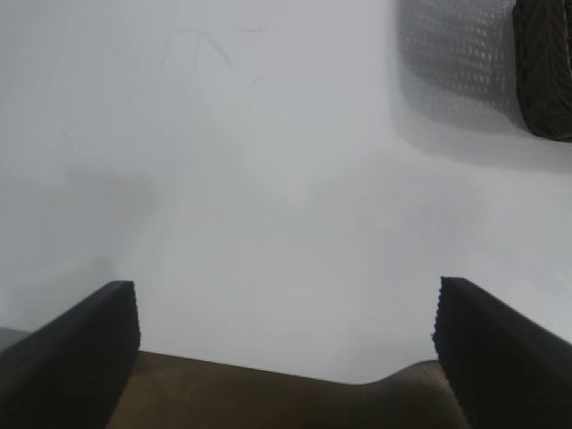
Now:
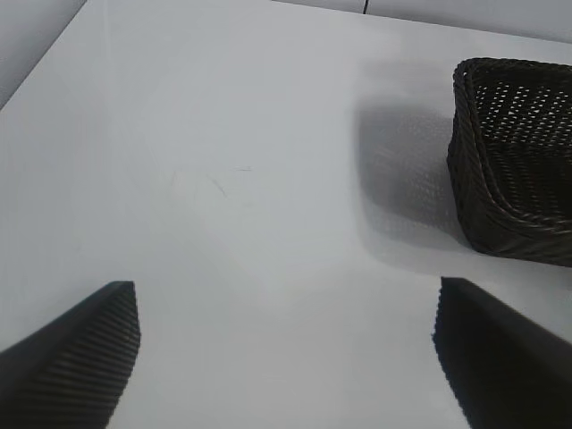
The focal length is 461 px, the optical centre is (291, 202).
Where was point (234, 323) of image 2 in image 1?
[247, 223]
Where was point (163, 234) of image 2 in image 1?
[161, 116]
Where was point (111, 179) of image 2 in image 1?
[93, 43]
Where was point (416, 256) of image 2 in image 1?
[460, 142]
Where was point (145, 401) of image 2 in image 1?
[155, 306]
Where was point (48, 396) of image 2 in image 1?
on the gripper
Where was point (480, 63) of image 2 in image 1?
out of view
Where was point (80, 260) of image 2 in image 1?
[69, 148]
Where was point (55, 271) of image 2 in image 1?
[42, 161]
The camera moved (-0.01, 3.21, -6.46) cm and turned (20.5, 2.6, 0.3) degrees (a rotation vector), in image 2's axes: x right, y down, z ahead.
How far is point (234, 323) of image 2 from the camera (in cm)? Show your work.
Match in image 1: (247, 223)
Lens distortion: small
Corrected for the turn = (247, 223) rotated by (-20.5, -2.6, -0.3) degrees = (221, 400)
Disparity in y = 400 - 323 = 77 px
Pixels from centre = 400 - 202 = 198 px
Depth = (focal length · move down - pixels from centre · move ahead) / disparity = (461 · 3.21 - 198 · (-6.46)) / 77 = (1479.81 - (-1279.08)) / 77 = 2758.89 / 77 = 35.8 cm
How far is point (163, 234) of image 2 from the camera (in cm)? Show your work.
Match in image 1: (161, 116)
Lens distortion: small
Corrected for the turn = (161, 116) rotated by (-20.5, -2.6, -0.3) degrees = (138, 283)
Disparity in y = 283 - 234 = 49 px
Pixels from centre = 283 - 202 = 81 px
Depth = (focal length · move down - pixels from centre · move ahead) / disparity = (461 · 3.21 - 81 · (-6.46)) / 49 = (1479.81 - (-523.26)) / 49 = 2003.07 / 49 = 40.9 cm
